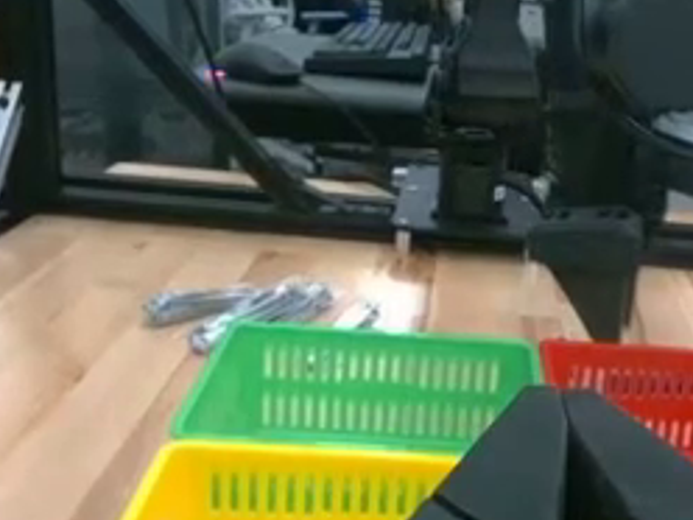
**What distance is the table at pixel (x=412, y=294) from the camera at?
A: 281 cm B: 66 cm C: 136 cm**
B

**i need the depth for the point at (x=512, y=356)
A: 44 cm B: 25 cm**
A

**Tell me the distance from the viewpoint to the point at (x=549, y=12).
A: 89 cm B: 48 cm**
B

